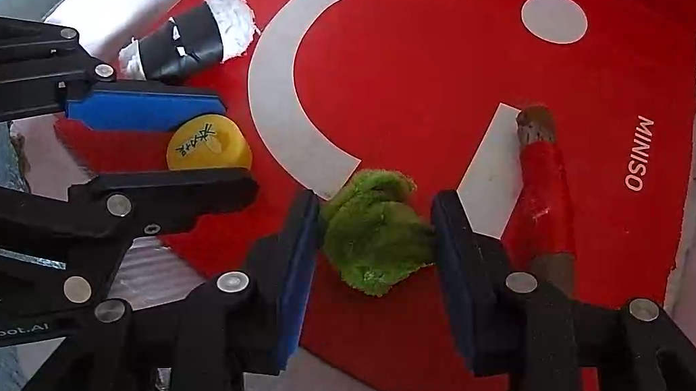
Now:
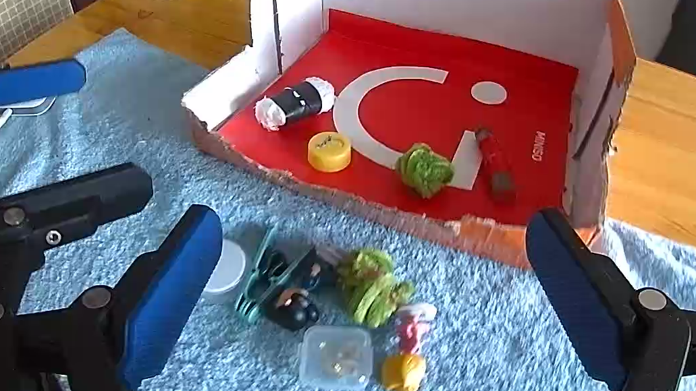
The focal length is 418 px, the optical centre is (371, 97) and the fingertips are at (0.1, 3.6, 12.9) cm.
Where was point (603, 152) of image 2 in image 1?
out of view
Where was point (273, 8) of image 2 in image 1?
out of view
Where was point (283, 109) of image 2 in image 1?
[148, 64]
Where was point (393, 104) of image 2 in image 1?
[368, 38]
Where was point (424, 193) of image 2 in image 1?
[369, 290]
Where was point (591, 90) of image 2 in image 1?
out of view
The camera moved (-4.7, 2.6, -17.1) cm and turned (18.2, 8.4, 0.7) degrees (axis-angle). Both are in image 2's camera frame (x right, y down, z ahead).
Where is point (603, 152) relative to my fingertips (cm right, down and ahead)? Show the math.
In image 1: out of view, so can't triangulate
Estimated depth ≈ 23.5 cm
Right of the camera ≈ 14.7 cm
Down from the camera ≈ 3.5 cm
Offset = (right, down, depth) − fingertips = (14.7, 3.5, 23.5) − (0.1, 3.6, 12.9) = (14.6, -0.1, 10.6) cm
If I closed now, would that point be between the fingertips? no
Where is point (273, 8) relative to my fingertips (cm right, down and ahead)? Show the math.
In image 1: out of view, so can't triangulate
Estimated depth ≈ 34.8 cm
Right of the camera ≈ -8.5 cm
Down from the camera ≈ -7.7 cm
Offset = (right, down, depth) − fingertips = (-8.5, -7.7, 34.8) − (0.1, 3.6, 12.9) = (-8.6, -11.3, 21.9) cm
If I closed now, would that point be between the fingertips? no
